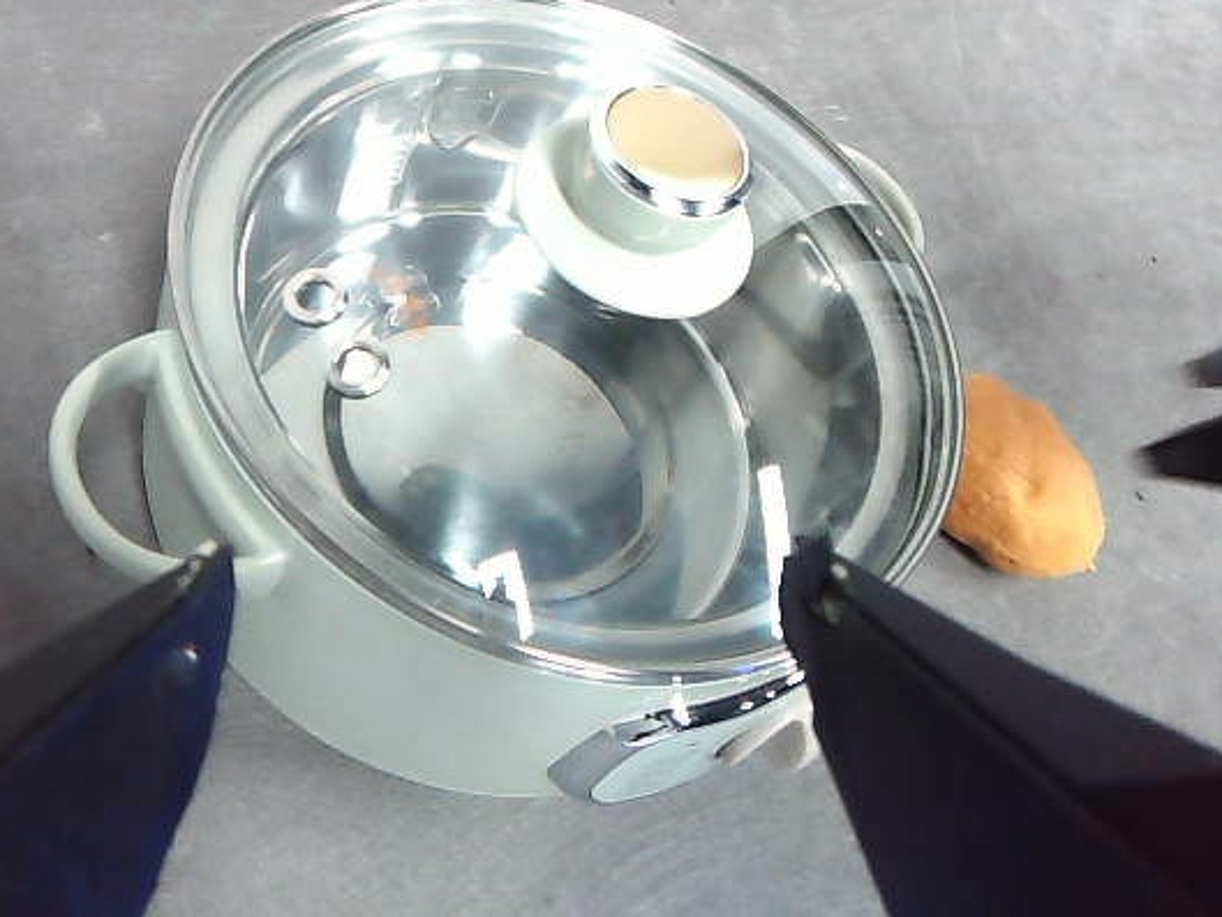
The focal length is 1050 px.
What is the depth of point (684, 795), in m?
0.38
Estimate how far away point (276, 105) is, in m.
0.32
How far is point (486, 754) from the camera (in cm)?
29.0
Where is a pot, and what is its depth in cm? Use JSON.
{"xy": [375, 687], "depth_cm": 27.5}
